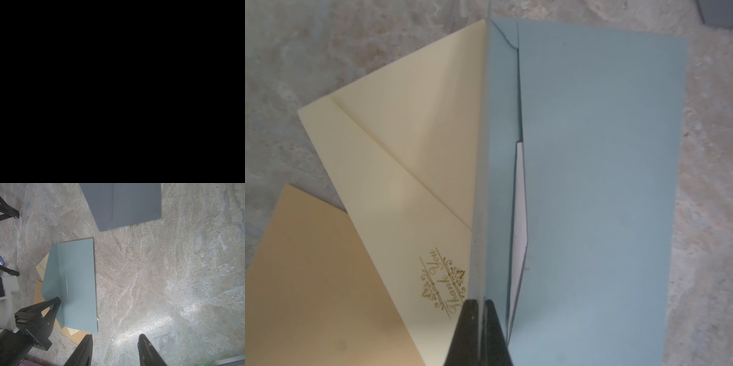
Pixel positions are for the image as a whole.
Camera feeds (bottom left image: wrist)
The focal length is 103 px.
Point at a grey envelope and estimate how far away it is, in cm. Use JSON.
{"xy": [127, 203], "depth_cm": 20.8}
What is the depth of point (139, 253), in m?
0.212
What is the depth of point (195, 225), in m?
0.176
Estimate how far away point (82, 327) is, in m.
0.282
